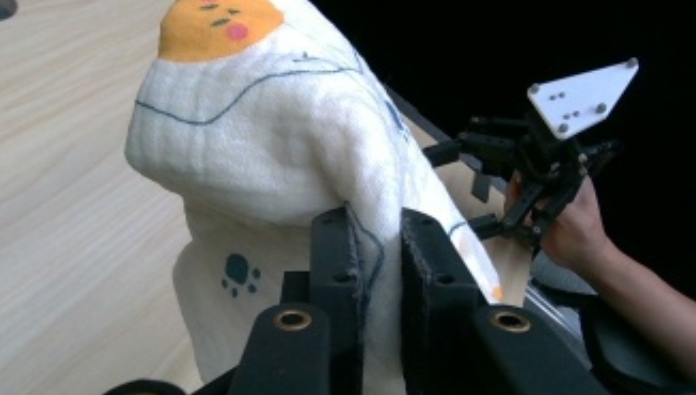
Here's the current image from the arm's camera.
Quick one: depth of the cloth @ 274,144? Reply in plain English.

In camera coordinates, the cloth @ 274,144 has a depth of 0.109 m.

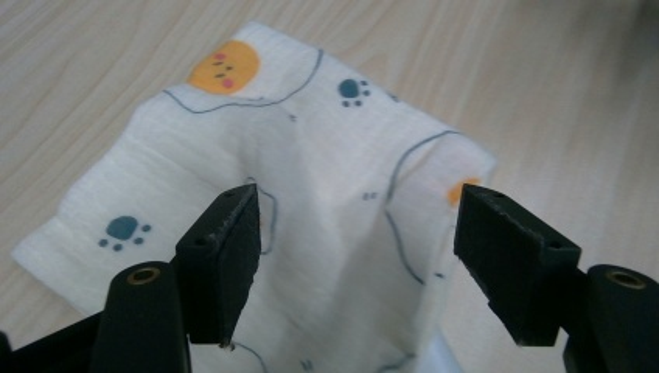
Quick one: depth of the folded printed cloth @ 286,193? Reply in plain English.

In camera coordinates, the folded printed cloth @ 286,193 has a depth of 0.142 m.

